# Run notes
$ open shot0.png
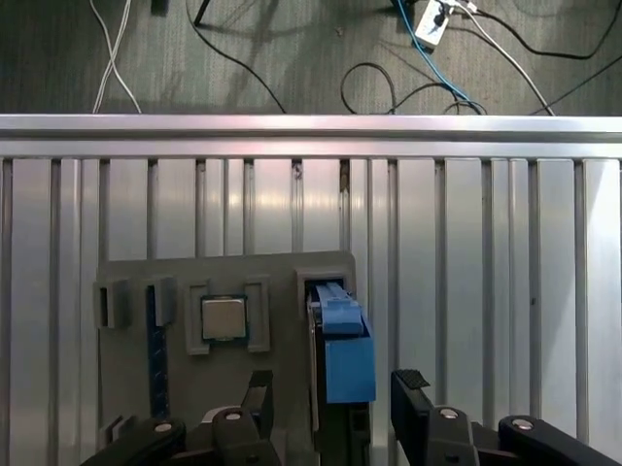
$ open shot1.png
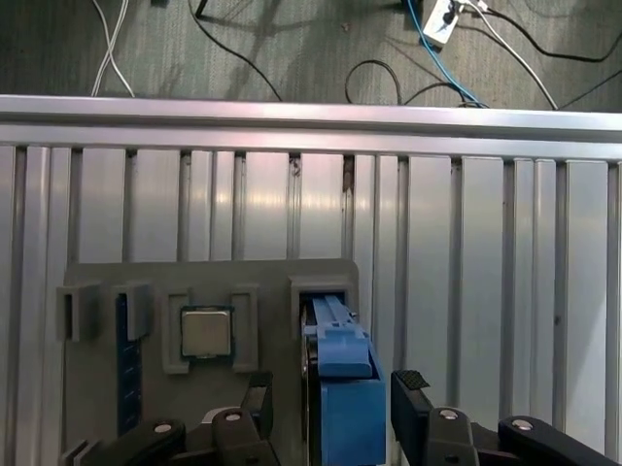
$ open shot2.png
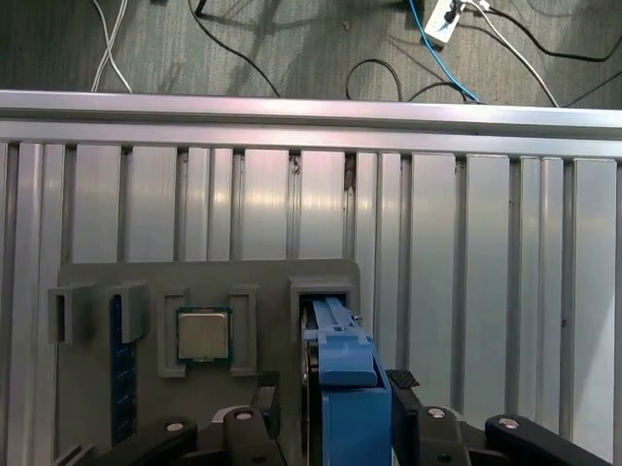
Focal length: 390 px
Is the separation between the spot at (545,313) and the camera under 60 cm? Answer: yes
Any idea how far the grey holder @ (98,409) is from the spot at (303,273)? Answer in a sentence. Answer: I'd say 16.8 cm.
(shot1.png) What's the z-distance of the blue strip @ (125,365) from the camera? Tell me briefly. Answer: Close to 25.1 cm.
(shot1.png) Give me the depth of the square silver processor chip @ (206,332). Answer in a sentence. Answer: I'd say 25.8 cm.
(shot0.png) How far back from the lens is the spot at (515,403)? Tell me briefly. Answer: Maybe 32.1 cm.
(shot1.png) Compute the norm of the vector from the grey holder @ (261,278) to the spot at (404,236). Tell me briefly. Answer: Roughly 10.9 cm in a straight line.
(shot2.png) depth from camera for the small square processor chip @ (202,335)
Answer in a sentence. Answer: I'd estimate 25.0 cm.
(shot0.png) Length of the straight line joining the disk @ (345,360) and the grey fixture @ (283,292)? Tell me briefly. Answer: Just about 15.2 cm.
